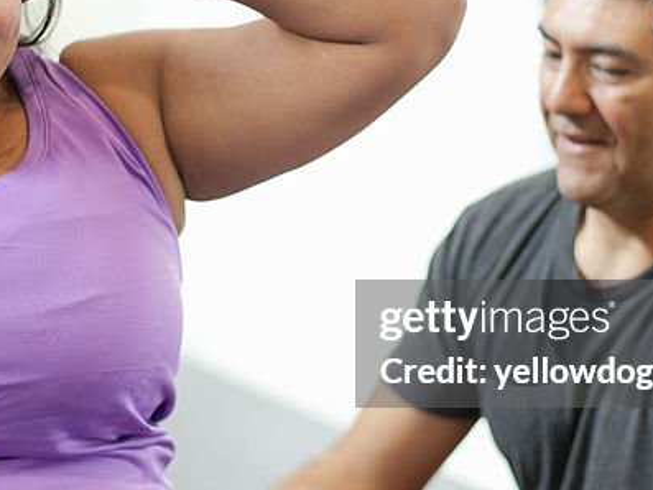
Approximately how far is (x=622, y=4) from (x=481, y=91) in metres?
3.20

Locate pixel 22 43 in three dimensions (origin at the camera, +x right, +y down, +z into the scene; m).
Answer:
(-0.26, -0.18, 1.59)

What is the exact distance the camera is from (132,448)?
1488 millimetres

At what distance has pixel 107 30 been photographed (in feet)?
17.3

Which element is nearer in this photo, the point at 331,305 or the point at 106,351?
the point at 106,351

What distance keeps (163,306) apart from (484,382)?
41 cm

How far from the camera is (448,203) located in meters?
4.07

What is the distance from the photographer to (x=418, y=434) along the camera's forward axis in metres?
1.80

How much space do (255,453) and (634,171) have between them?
1467 millimetres

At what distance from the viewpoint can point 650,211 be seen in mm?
1705

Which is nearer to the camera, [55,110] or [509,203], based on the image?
[55,110]

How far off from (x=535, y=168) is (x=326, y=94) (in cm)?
268

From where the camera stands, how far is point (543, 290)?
1.75m

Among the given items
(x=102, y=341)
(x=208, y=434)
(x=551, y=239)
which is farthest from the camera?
(x=208, y=434)

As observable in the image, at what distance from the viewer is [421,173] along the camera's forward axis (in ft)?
14.0

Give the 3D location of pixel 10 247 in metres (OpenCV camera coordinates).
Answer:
(-0.25, 0.00, 1.42)

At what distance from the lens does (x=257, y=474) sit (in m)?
2.95

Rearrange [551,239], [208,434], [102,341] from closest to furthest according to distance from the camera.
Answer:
[102,341] → [551,239] → [208,434]

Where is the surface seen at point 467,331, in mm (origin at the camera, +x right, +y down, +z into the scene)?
(134, 82, 1778)

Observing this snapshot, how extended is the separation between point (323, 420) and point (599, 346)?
4.89 ft

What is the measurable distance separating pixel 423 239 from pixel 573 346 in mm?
2125

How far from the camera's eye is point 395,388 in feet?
5.97

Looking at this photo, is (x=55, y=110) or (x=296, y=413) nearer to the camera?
(x=55, y=110)
